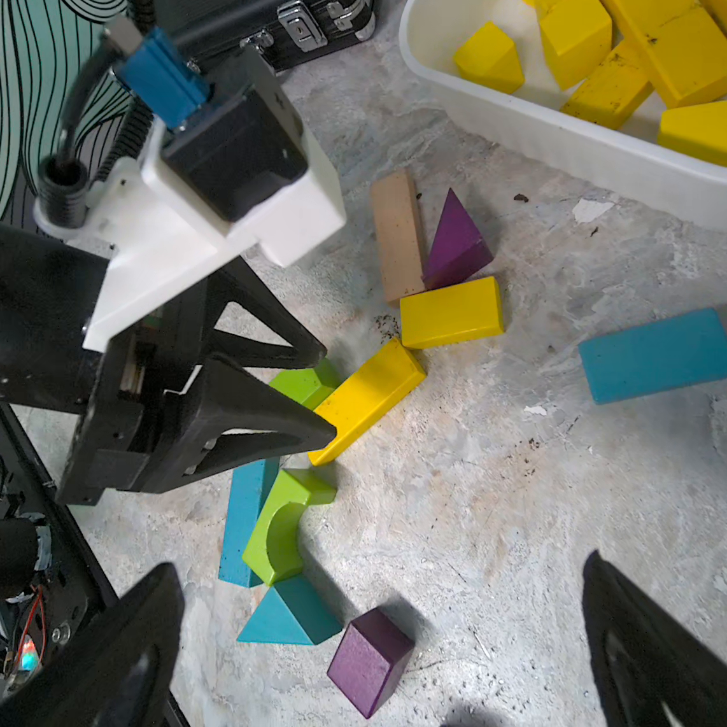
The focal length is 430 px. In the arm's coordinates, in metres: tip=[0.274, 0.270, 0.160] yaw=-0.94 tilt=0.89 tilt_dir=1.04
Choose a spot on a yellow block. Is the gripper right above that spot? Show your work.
Yellow block: pixel (391, 374)
Spot straight below the gripper: (505, 538)
Error right in the image ≈ -0.057 m
Error up in the image ≈ 0.088 m
Image right, in the arm's axes = (cos(yaw), sin(yaw)) = (cos(-0.94), sin(-0.94)) = (0.590, -0.808)
Image up, in the arm's axes = (-sin(yaw), cos(yaw)) = (0.808, 0.590)
Move = error right · image right + error up · image up = -0.057 · (0.590, -0.808) + 0.088 · (0.808, 0.590) = (0.037, 0.098) m
Target = tip + move = (0.274, 0.270) + (0.037, 0.098) = (0.311, 0.368) m
Distance to move = √(0.037² + 0.098²) = 0.105 m
Lined up (within 0.02 m)? 0.105 ≥ 0.02, so no
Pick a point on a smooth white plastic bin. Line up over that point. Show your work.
Smooth white plastic bin: pixel (447, 5)
Spot straight below the gripper: (505, 538)
Error right in the image ≈ 0.002 m
Error up in the image ≈ 0.301 m
Image right, in the arm's axes = (cos(yaw), sin(yaw)) = (cos(-0.94), sin(-0.94)) = (0.590, -0.808)
Image up, in the arm's axes = (-sin(yaw), cos(yaw)) = (0.808, 0.590)
Move = error right · image right + error up · image up = 0.002 · (0.590, -0.808) + 0.301 · (0.808, 0.590) = (0.244, 0.176) m
Target = tip + move = (0.274, 0.270) + (0.244, 0.176) = (0.518, 0.446) m
Distance to move = √(0.244² + 0.176²) = 0.301 m
Lined up to begin with (within 0.02 m)? 0.301 ≥ 0.02, so no
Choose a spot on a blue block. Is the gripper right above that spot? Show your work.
Blue block: pixel (676, 352)
Spot straight below the gripper: (505, 538)
Error right in the image ≈ 0.088 m
Error up in the image ≈ 0.080 m
Image right, in the arm's axes = (cos(yaw), sin(yaw)) = (cos(-0.94), sin(-0.94)) = (0.590, -0.808)
Image up, in the arm's axes = (-sin(yaw), cos(yaw)) = (0.808, 0.590)
Move = error right · image right + error up · image up = 0.088 · (0.590, -0.808) + 0.080 · (0.808, 0.590) = (0.117, -0.024) m
Target = tip + move = (0.274, 0.270) + (0.117, -0.024) = (0.391, 0.246) m
Distance to move = √(0.117² + (-0.024)²) = 0.119 m
Lined up (within 0.02 m)? 0.119 ≥ 0.02, so no
